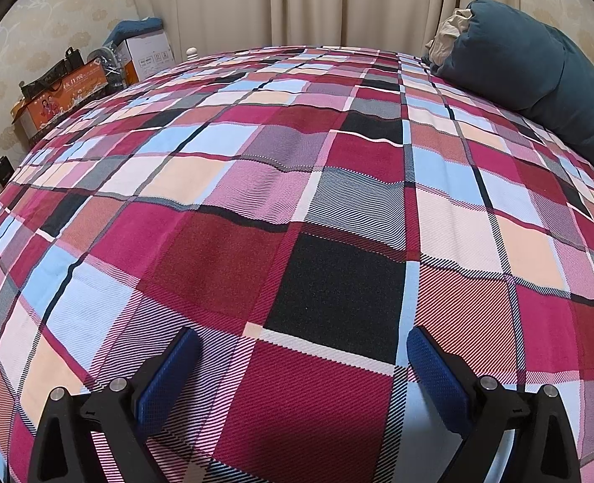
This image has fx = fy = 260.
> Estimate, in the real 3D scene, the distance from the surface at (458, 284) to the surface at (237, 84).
Best guess: 15.4 inches.
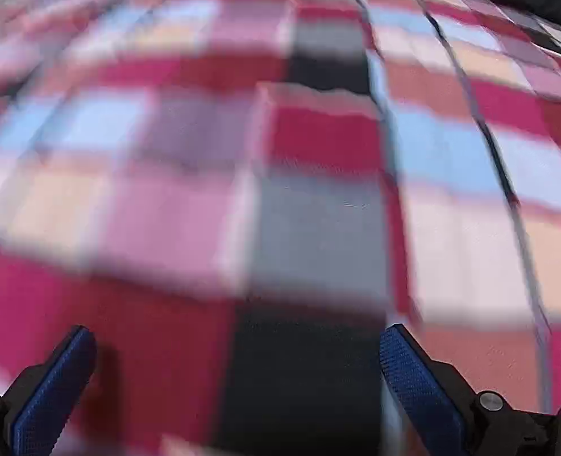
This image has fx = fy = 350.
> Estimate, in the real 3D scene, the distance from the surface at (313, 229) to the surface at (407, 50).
Best guess: 7.2 inches.
